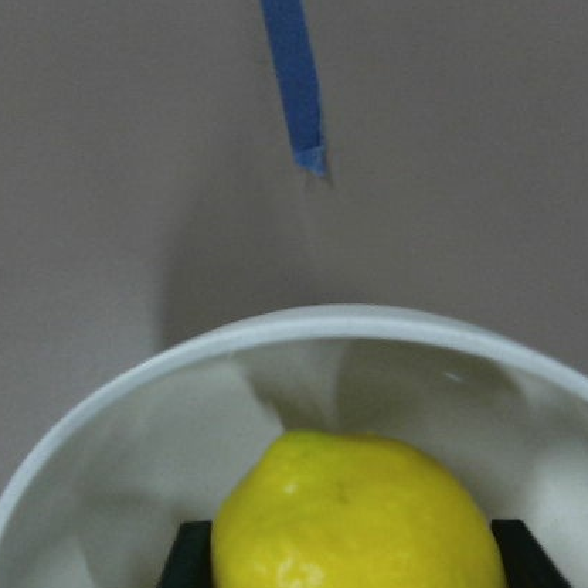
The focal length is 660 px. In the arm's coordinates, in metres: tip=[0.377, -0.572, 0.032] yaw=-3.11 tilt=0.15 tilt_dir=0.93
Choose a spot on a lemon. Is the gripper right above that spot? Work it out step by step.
Lemon: at (356, 541)
Going straight down, the gripper lands at: (350, 551)
Offset right in the picture ≈ 0.002 m
Offset up in the picture ≈ 0.019 m
Picture right, in the arm's axes = (cos(yaw), sin(yaw)) = (cos(-3.11), sin(-3.11)) = (-1.000, -0.032)
Picture up, in the arm's axes = (-sin(yaw), cos(yaw)) = (0.032, -1.000)
Move = offset right * picture right + offset up * picture up = 0.002 * (-1.000, -0.032) + 0.019 * (0.032, -1.000) = (-0.001, -0.019) m
Goal = tip + move = (0.377, -0.572) + (-0.001, -0.019) = (0.376, -0.591) m
Length of the move = sqrt((-0.001)^2 + (-0.019)^2) = 0.019 m
Lined up (within 0.02 m)? 0.019 < 0.02, so yes
